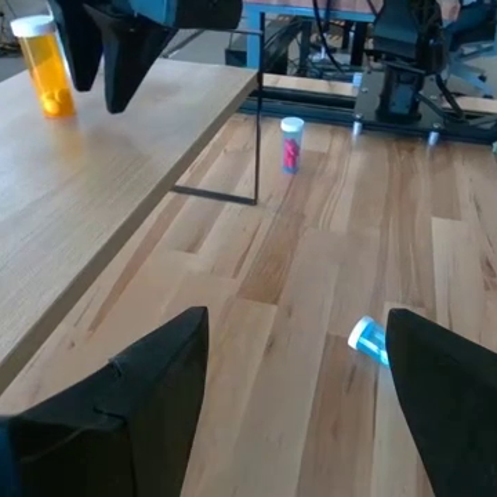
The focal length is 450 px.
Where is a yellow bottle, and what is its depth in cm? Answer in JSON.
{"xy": [33, 28], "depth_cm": 28.6}
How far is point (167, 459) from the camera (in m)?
0.07
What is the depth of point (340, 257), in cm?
43.5
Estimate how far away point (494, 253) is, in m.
0.45
